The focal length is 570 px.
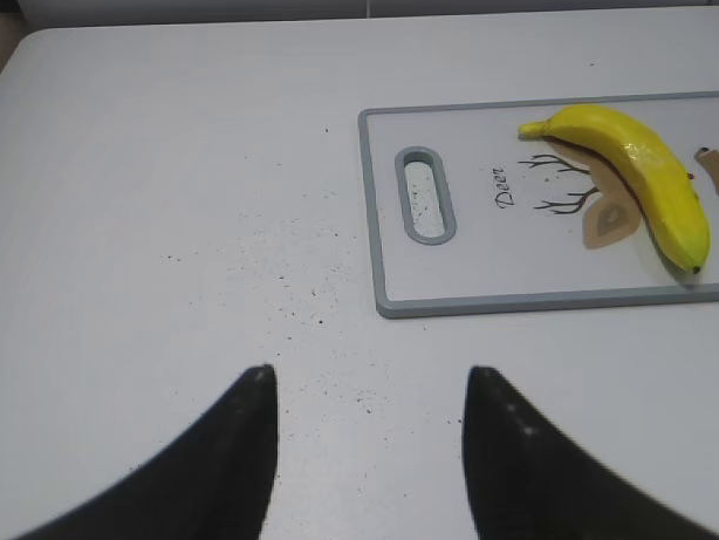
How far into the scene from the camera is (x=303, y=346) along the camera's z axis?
37.8 cm

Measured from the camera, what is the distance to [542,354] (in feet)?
1.218

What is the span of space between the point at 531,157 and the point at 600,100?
0.106 meters

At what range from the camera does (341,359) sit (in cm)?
37.2

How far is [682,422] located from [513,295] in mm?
121

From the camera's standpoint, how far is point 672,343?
0.374 meters

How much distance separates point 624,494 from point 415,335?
308 millimetres

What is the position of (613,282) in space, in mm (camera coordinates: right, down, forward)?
(174, 9, 396)

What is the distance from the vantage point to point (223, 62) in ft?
1.903

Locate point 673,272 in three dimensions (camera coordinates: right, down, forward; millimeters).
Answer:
(217, 2, 400)

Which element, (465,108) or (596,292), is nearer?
(596,292)

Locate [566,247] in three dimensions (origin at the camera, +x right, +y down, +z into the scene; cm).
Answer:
(15.0, -1.6, 41.7)

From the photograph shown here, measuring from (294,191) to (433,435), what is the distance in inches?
8.91

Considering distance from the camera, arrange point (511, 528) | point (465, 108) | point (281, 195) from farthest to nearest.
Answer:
1. point (465, 108)
2. point (281, 195)
3. point (511, 528)

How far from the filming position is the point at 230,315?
394 mm

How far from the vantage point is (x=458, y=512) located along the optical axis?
313mm

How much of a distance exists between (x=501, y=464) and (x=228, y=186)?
411mm

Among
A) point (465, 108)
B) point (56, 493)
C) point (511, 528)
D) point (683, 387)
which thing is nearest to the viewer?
point (511, 528)

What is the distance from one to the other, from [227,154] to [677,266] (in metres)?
0.362

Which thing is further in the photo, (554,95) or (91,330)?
(554,95)

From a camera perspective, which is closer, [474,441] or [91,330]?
[474,441]

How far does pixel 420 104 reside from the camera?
0.532 meters

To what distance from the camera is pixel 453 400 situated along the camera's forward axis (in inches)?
13.90
